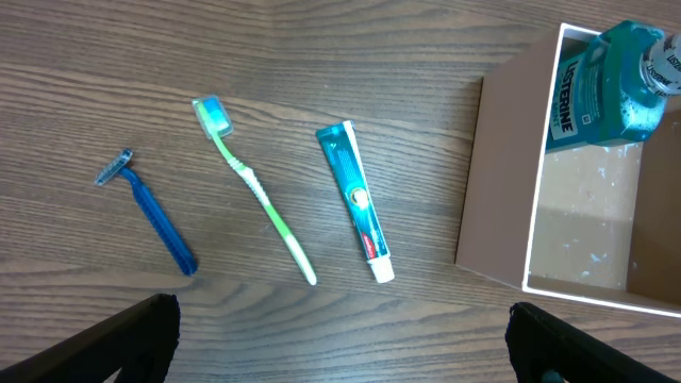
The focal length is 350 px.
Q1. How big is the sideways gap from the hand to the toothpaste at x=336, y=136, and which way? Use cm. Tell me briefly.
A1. 0.4 cm to the left, approximately.

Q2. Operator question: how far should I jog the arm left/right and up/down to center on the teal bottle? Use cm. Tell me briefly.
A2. Jog 16.6 cm to the right and 4.3 cm up.

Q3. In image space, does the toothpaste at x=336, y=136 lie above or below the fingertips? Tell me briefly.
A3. In the camera image, the toothpaste at x=336, y=136 is above the fingertips.

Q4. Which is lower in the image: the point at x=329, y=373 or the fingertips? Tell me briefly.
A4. In the image, the point at x=329, y=373 appears lower than the fingertips.

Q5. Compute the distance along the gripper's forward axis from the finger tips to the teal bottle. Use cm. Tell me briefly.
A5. That'd be 14.3 cm.

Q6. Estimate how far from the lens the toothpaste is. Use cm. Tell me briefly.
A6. Roughly 30.8 cm from the viewpoint.

